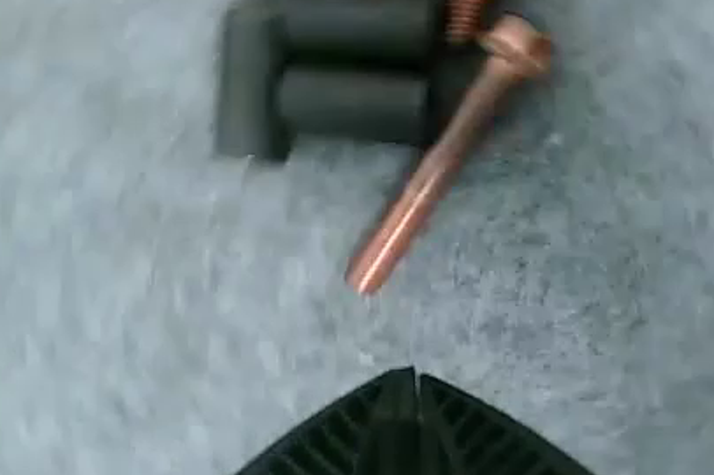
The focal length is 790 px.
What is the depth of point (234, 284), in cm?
20.8
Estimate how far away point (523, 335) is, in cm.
19.7
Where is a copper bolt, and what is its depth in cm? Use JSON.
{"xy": [519, 50], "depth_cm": 17.2}
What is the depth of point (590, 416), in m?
0.20
